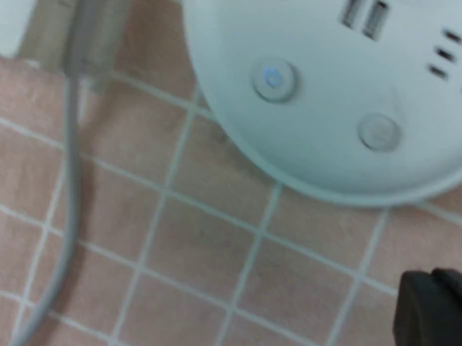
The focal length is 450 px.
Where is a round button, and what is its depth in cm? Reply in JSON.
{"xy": [378, 128], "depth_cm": 16.5}
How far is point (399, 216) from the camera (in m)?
0.200
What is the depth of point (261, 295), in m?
0.210
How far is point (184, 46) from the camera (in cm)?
19.8
